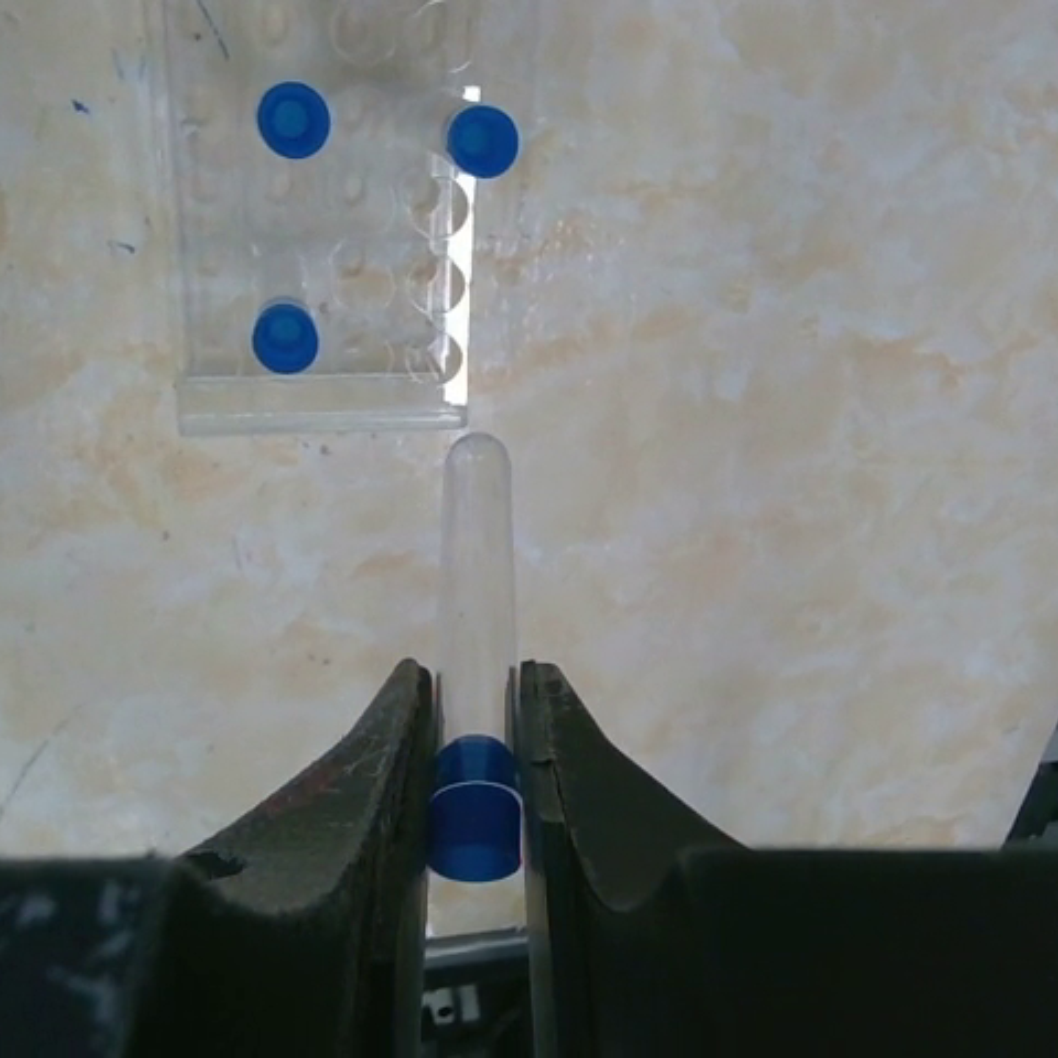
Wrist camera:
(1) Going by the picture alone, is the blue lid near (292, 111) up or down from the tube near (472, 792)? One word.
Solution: Up
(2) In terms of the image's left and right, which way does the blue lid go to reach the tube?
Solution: Right
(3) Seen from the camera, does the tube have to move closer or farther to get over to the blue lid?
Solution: Farther
